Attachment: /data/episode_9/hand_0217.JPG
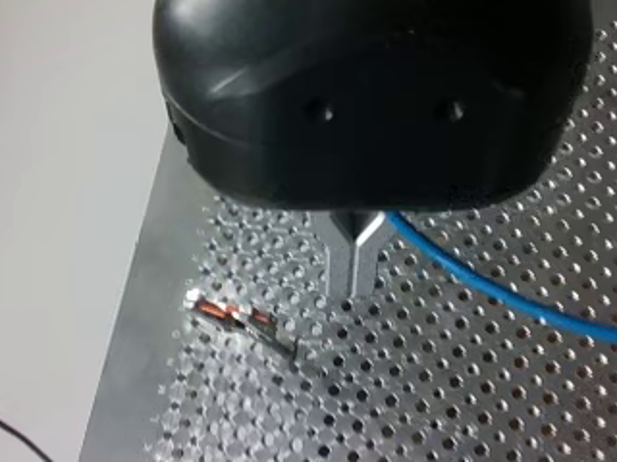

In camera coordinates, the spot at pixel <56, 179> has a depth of 1159 mm.
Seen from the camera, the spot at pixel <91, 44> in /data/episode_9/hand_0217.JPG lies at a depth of 1238 mm.
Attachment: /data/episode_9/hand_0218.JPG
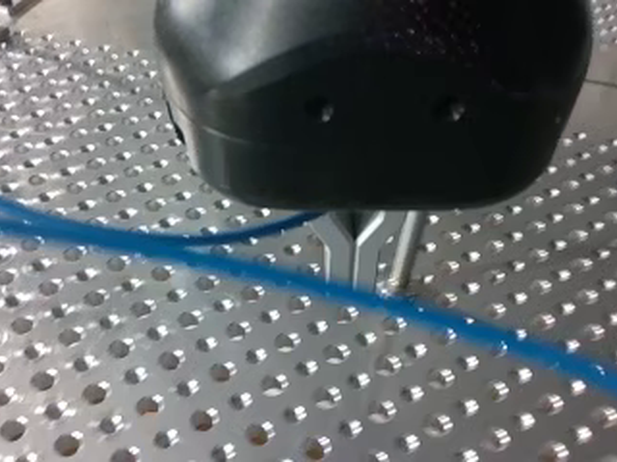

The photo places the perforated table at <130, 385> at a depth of 210 mm.
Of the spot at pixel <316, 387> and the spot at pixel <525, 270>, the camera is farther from the spot at pixel <525, 270>.
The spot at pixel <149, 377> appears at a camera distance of 213 mm.
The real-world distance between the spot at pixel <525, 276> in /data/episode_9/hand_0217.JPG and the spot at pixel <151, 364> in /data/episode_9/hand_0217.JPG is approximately 275 mm.
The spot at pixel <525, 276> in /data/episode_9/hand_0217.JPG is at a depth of 413 mm.
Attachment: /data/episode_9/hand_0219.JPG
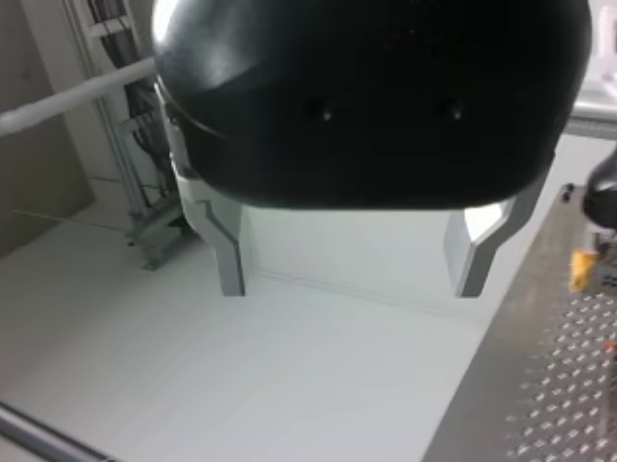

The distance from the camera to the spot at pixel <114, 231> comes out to 2461 mm.
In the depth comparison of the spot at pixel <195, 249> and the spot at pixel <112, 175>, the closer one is the spot at pixel <195, 249>.
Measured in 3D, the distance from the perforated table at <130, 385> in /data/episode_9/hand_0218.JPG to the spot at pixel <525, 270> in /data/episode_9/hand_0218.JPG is 176 mm.
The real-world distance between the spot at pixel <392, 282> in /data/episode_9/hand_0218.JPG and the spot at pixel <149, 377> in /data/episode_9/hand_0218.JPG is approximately 104 mm.
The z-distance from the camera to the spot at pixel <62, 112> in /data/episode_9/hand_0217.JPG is 1186 mm.
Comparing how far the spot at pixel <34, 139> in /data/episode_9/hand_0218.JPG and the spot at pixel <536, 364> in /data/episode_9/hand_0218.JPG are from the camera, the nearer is the spot at pixel <536, 364> in /data/episode_9/hand_0218.JPG.
